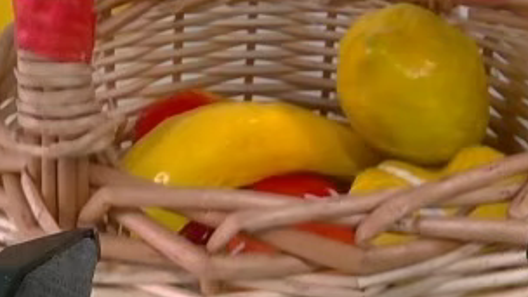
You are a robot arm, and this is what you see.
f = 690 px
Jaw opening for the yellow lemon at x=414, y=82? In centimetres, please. Best guess: 5.3 centimetres.
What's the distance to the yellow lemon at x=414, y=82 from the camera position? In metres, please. Estimated at 0.235 metres.
